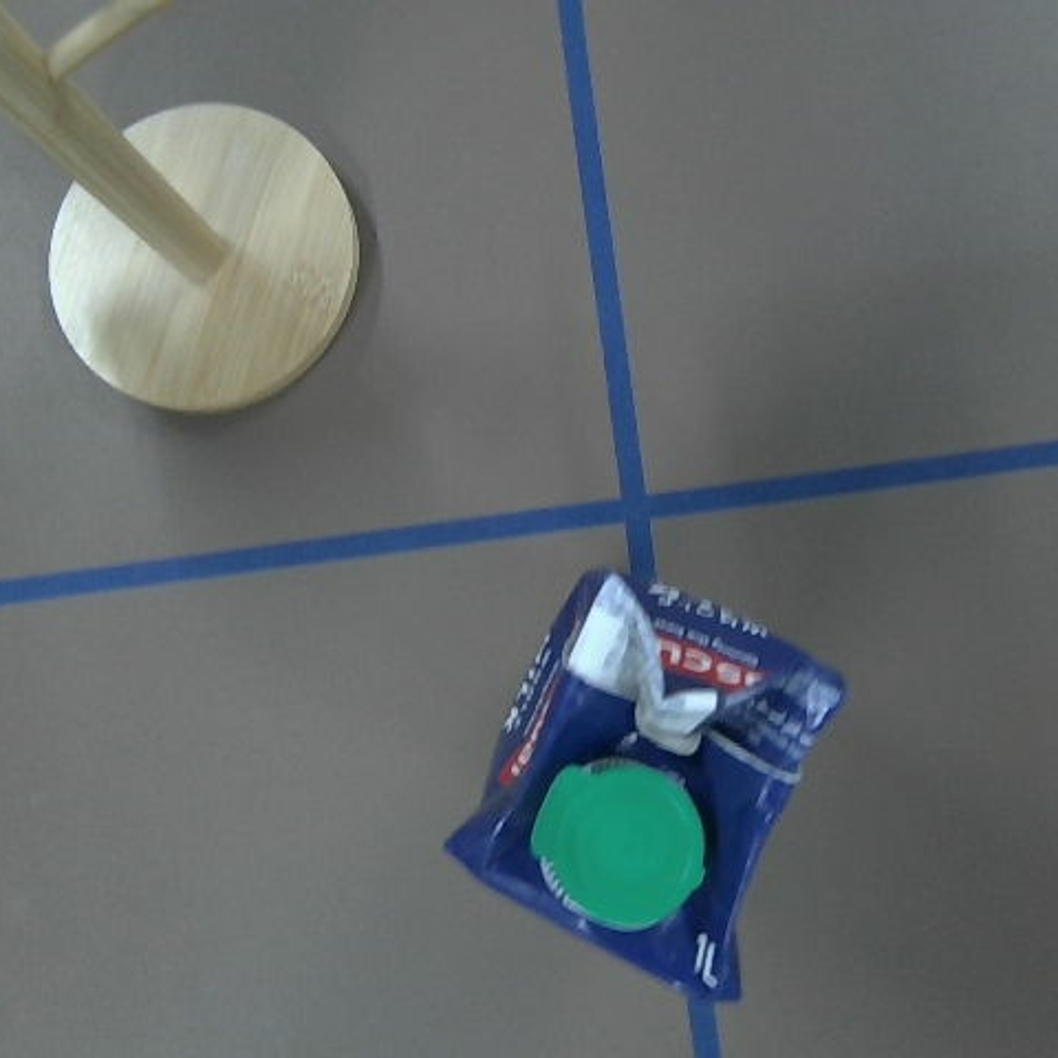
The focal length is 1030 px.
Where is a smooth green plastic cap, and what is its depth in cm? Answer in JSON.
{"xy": [618, 832], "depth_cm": 20.7}
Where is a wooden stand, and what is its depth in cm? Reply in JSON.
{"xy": [206, 254], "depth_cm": 40.4}
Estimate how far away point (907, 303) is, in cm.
41.4
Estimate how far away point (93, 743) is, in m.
0.41
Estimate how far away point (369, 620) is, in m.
0.41
